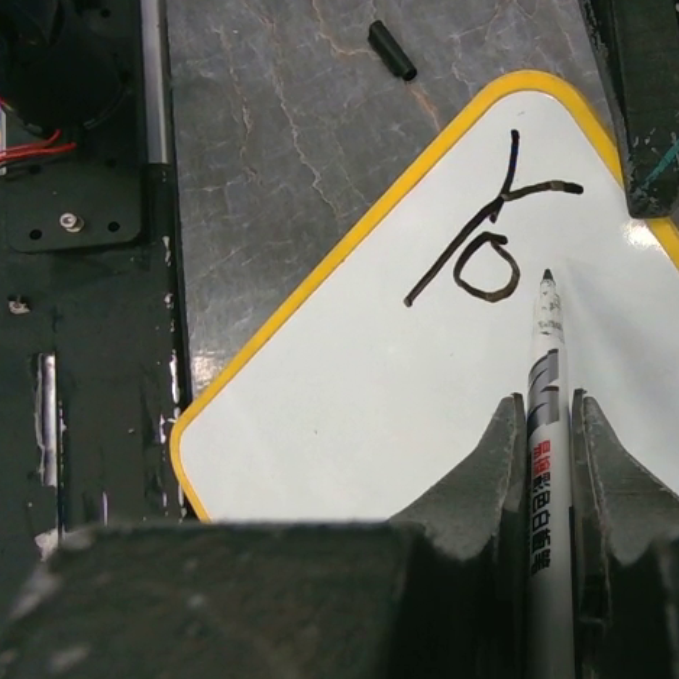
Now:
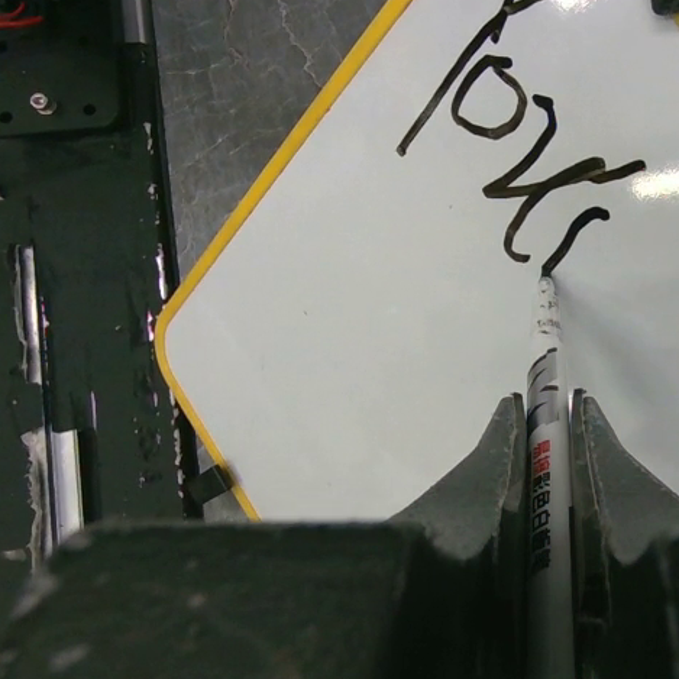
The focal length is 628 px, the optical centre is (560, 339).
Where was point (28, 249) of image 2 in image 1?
[50, 357]
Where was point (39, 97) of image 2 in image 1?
[69, 217]
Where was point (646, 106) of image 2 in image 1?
[622, 291]
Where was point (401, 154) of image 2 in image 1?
[408, 305]
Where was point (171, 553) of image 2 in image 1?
on the gripper
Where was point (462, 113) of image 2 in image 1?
[463, 277]
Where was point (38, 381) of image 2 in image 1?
[53, 483]
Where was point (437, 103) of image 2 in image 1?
[441, 266]
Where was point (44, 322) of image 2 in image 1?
[61, 426]
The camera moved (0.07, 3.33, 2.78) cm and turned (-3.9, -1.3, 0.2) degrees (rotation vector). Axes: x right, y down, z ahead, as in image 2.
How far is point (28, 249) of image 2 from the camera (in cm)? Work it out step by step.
Match in image 1: (50, 357)
Lens distortion: too large to triangulate
Estimated depth ≈ 31.9 cm
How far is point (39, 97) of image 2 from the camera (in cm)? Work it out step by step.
Match in image 1: (69, 217)
Lens distortion: small
Without the rotation = (69, 217) rotated by (3.9, 1.3, -0.2) degrees = (84, 176)
Disparity in y = 176 - 97 = 79 px
Pixels from centre = 176 - 339 = -163 px
Depth = (focal length · move down - pixels from centre · move ahead) / disparity = (628 · 3.33 - (-163) · 2.78) / 79 = (2091.24 - (-453.14)) / 79 = 2544.38 / 79 = 32.2 cm
